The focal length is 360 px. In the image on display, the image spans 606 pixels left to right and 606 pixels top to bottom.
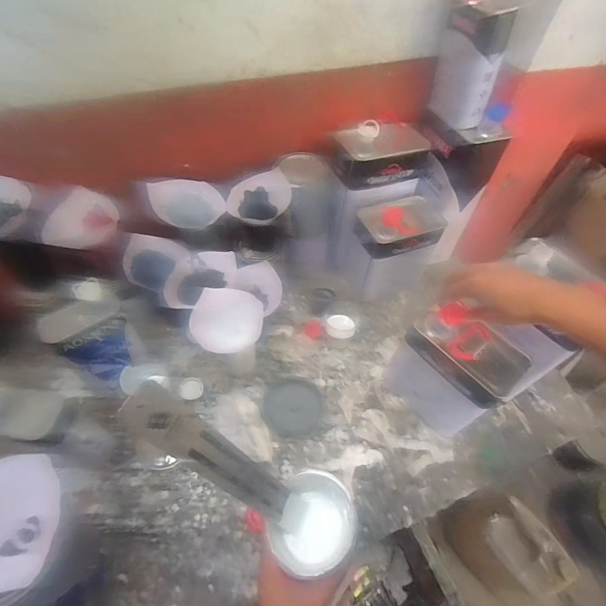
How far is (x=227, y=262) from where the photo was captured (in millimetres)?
652

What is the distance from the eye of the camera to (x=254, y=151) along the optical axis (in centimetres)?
68.0

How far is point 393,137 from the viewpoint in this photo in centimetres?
69.8

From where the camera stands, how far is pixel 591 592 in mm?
1158

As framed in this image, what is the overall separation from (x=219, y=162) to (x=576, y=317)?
23.54 inches

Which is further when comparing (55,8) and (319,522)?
(55,8)

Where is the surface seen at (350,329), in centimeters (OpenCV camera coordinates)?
(9.6, 5.3, 72.0)

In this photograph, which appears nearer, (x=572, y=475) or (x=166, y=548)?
(x=166, y=548)

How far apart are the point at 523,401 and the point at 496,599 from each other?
96.1 centimetres

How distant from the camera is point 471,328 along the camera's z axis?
55.8 cm

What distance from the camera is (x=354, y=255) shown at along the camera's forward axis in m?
0.779

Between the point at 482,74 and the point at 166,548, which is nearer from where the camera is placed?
the point at 166,548

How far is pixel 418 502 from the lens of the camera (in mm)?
582

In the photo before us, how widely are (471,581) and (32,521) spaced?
1416 millimetres

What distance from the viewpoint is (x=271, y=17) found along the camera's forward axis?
52.5cm

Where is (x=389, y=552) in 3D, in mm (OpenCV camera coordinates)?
(169, 488, 694)

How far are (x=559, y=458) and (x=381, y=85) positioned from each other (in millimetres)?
1453

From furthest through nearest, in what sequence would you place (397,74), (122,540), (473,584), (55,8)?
(473,584), (397,74), (122,540), (55,8)

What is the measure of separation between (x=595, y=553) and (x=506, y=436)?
1.004 m

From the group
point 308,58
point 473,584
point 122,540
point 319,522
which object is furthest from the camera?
point 473,584

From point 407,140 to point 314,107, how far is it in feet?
0.637

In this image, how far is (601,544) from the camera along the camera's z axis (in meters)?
1.179

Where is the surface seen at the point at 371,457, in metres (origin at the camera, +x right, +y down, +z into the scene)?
(0.117, 0.265, 0.611)
